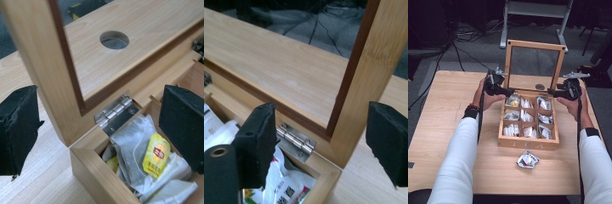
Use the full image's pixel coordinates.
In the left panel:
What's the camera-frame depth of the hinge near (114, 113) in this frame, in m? 0.147 m
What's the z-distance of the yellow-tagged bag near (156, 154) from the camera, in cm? 15.4 cm
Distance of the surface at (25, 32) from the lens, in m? 0.079 m
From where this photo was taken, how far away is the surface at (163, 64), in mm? 176 mm
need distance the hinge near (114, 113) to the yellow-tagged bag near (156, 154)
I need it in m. 0.049 m
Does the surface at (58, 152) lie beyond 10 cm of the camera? yes
